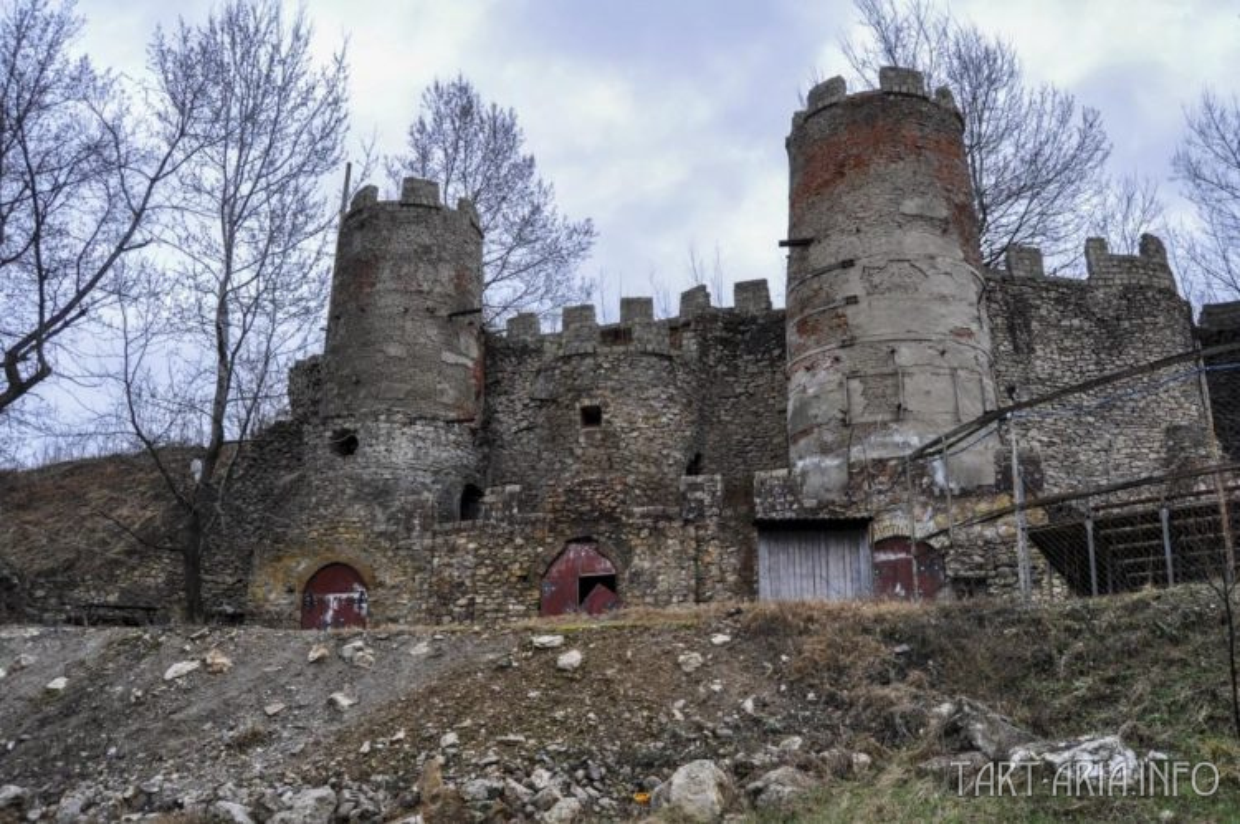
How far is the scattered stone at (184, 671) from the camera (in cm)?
1195.3
